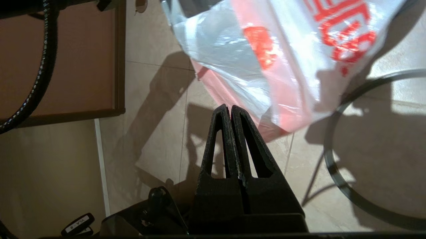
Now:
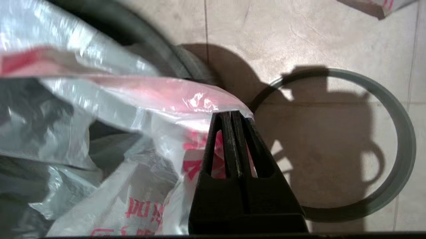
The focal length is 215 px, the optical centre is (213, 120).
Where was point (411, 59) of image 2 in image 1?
out of view
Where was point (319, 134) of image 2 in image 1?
[424, 139]
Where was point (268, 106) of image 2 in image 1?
[369, 100]
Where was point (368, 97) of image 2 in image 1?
out of view
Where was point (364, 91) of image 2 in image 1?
out of view
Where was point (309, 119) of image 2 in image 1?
[414, 122]
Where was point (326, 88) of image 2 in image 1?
out of view
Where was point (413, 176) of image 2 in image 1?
out of view
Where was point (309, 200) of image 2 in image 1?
[388, 203]
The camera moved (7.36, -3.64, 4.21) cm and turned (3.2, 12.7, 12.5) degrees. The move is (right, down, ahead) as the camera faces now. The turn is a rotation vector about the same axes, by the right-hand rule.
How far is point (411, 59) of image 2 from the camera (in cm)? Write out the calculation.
In image 1: out of view, so can't triangulate
Estimated depth ≈ 28.7 cm
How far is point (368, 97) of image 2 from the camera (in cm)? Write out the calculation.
In image 1: out of view, so can't triangulate
Estimated depth ≈ 31.4 cm
